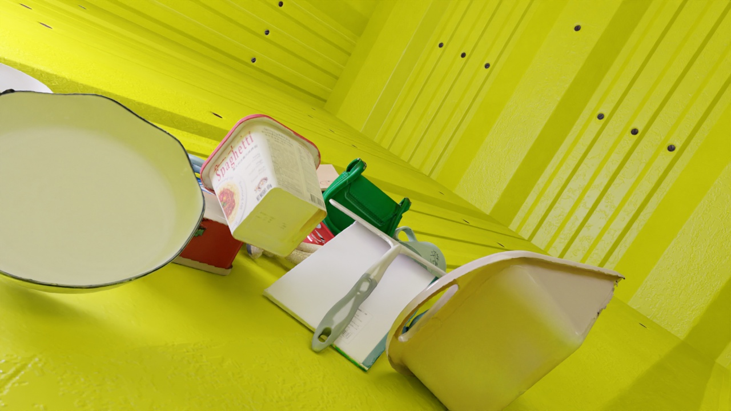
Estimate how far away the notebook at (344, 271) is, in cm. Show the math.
Edges: (271, 283), (375, 361)
Real span ~ 16.3 cm
Span in the image = sqrt((375 - 271)**2 + (361 - 283)**2) = 130 px
Focal length ~ 520 px
Depth = focal length * real span / span in the image = 520 * 16.3 / 130 = 65.2 cm
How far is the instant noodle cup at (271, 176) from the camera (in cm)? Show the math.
Edges: (218, 145), (317, 225)
Real span ~ 14.1 cm
Span in the image = sqrt((317 - 218)**2 + (225 - 145)**2) = 127 px
Depth = focal length * real span / span in the image = 520 * 14.1 / 127 = 57.7 cm
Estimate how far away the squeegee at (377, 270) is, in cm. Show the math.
Edges: (330, 199), (329, 345)
Real span ~ 17.7 cm
Span in the image = sqrt((330 - 329)**2 + (345 - 199)**2) = 146 px
Depth = focal length * real span / span in the image = 520 * 17.7 / 146 = 63.0 cm
